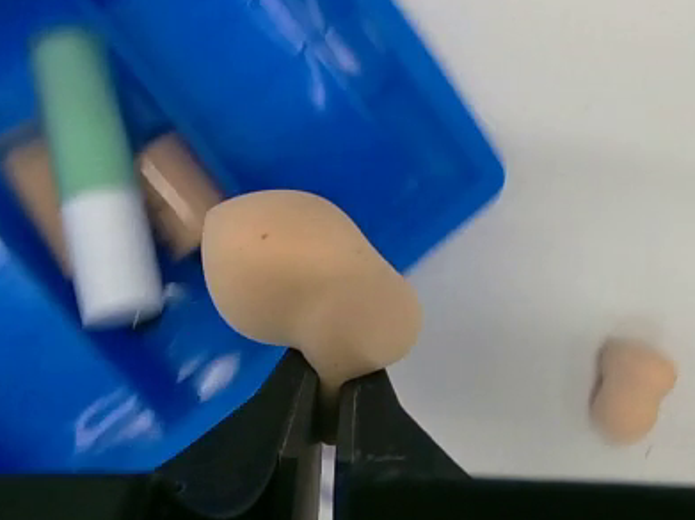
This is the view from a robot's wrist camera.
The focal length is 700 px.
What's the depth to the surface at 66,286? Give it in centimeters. 30.2
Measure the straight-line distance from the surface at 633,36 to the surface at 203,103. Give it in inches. 9.2
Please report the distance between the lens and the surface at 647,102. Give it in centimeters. 38.3
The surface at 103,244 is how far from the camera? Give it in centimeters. 26.0
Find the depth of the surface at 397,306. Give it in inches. 5.1
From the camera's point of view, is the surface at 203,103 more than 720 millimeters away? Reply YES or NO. NO
